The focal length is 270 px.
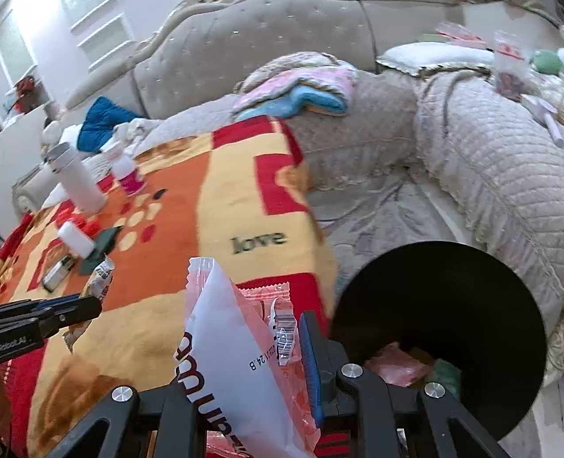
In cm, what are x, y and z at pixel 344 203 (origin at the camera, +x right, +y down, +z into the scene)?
(24.8, -10.3, 105.8)

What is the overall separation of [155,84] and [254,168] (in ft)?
4.941

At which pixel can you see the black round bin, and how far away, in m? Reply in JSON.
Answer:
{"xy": [445, 312], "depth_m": 0.258}

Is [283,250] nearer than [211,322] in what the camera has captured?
No

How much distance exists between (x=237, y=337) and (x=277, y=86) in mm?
1032

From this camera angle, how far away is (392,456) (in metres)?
0.041

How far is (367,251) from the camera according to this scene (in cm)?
86.5

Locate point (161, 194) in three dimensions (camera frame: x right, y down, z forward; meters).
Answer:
(-0.198, -0.060, 0.418)

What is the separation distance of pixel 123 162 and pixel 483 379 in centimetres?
63.5

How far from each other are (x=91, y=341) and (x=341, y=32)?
168.7 centimetres

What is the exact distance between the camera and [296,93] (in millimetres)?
889

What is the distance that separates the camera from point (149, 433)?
0.058 metres

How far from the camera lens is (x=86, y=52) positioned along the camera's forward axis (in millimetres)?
1342

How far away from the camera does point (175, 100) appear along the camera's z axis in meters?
1.467

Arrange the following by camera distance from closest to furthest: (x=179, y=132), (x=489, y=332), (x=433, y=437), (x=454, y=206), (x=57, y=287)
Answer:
(x=433, y=437)
(x=489, y=332)
(x=57, y=287)
(x=454, y=206)
(x=179, y=132)

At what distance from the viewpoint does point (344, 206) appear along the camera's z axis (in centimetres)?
104.4

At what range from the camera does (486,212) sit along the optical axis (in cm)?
62.6

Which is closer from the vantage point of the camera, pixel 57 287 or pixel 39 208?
pixel 57 287
